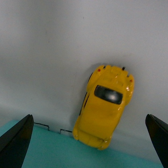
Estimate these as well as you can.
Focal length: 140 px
Input: Taking depth into account, what's the distance between the yellow beetle toy at column 104, row 108 and point column 11, row 73 (m)? Tell me briefly.
Output: About 0.134 m, straight-line.
Input: Taking depth into account, what's the distance between point column 113, row 36 and point column 55, row 57 (m)? Tell me briefly.
Output: About 0.067 m, straight-line.
Input: Taking depth into account, what's the distance between point column 26, row 142 and point column 77, row 104 (m)? Tell me briefly.
Output: About 0.095 m, straight-line.
Input: Taking depth into account, what's the distance between point column 88, row 67 and point column 23, row 49 (m)? Tell me briefly.
Output: About 0.082 m, straight-line.
Input: Give me the range from the camera to point column 26, row 142. In m, please. Tell me briefly.
Output: 0.086 m from the camera.
